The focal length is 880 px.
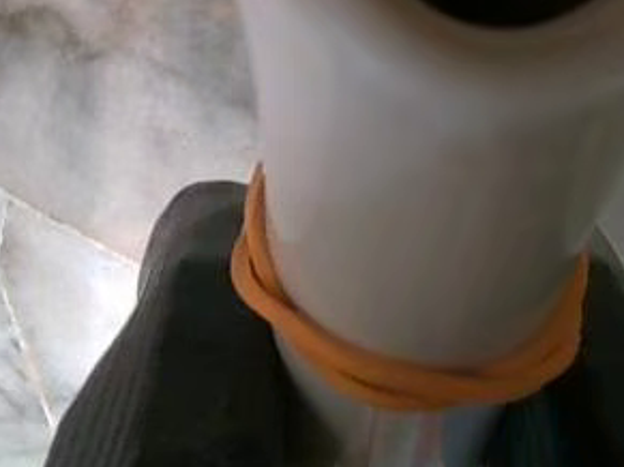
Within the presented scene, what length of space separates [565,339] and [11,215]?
0.67m

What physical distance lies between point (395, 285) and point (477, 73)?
0.01m

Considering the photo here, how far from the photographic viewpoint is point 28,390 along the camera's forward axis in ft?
2.39

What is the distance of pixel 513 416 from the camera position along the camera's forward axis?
0.251 ft

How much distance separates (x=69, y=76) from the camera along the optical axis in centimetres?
65.2

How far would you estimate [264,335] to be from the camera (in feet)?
0.21

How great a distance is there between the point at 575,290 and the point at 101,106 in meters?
0.62

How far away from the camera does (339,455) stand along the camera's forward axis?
7.5cm

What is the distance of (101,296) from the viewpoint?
0.70m

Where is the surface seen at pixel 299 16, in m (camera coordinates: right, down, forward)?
(-0.001, -0.015, 0.058)

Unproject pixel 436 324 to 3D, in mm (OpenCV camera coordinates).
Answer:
(8, 6, 59)

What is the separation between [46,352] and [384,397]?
2.290 feet

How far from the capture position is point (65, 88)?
65.5 cm

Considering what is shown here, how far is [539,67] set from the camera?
0.06 meters

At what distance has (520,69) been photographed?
2.28 inches

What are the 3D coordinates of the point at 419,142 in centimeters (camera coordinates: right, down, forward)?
(0.7, -0.6, 5.9)
